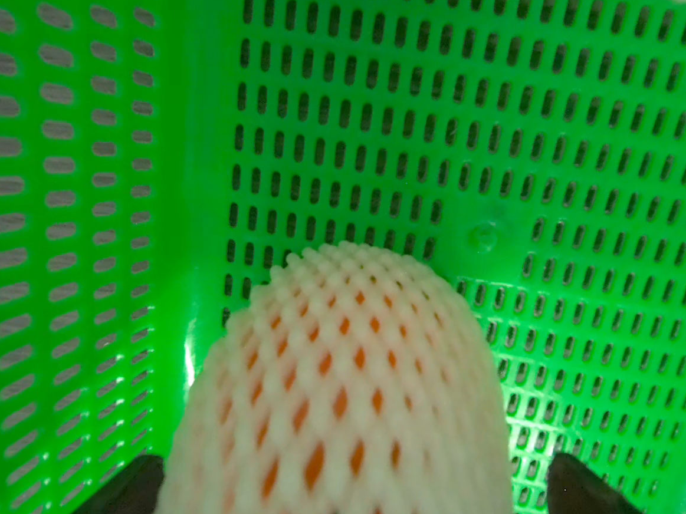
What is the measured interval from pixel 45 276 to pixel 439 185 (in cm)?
10.7

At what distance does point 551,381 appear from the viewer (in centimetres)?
13.3

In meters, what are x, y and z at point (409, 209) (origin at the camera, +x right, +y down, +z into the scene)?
(0.021, -0.014, 0.122)

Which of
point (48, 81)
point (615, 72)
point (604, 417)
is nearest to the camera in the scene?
point (48, 81)

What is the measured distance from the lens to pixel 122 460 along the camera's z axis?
0.132 metres

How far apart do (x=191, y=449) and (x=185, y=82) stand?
95 millimetres

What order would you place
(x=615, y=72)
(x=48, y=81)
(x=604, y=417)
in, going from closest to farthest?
1. (x=48, y=81)
2. (x=615, y=72)
3. (x=604, y=417)

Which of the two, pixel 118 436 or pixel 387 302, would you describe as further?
pixel 118 436

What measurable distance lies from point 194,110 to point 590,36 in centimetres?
11.4

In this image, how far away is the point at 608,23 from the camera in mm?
106

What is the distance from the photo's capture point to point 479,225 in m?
0.122

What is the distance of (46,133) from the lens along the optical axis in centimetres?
8.8

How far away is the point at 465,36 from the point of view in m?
0.111

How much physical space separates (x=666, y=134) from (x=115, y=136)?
0.153 m

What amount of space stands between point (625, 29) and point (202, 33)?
117 millimetres

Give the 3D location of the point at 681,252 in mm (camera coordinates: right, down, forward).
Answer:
(106, -1, 123)

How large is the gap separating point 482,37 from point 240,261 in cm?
9.6

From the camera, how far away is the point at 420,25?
109mm

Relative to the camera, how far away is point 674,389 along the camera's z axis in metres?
0.133

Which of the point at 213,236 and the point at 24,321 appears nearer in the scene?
the point at 24,321

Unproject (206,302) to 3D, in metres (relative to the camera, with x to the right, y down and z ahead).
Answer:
(-0.047, 0.015, 0.136)

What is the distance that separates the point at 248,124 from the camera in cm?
12.0
